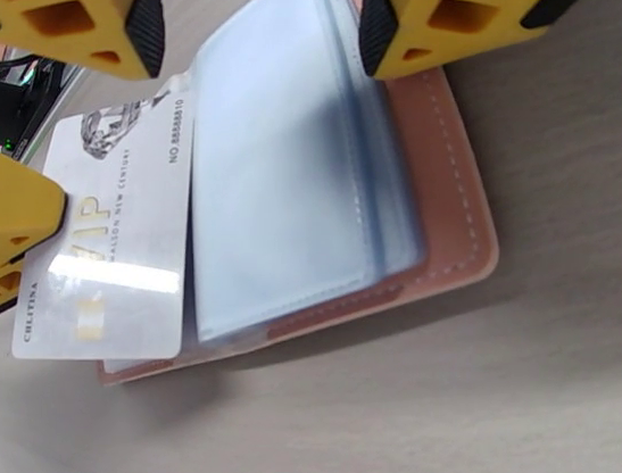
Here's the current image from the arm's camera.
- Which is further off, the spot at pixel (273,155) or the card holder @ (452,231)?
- The spot at pixel (273,155)
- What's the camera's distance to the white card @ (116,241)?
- 124mm
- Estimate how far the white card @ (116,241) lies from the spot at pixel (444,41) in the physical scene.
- 97mm
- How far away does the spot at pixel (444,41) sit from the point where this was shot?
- 75mm
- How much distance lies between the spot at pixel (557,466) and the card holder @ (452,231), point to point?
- 46mm
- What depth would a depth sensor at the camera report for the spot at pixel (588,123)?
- 72mm
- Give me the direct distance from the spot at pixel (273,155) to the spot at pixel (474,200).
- 48mm
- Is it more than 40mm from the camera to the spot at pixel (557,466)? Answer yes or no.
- Yes
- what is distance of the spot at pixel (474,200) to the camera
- 82mm
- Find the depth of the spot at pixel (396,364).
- 93mm
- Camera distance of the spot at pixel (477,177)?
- 83mm
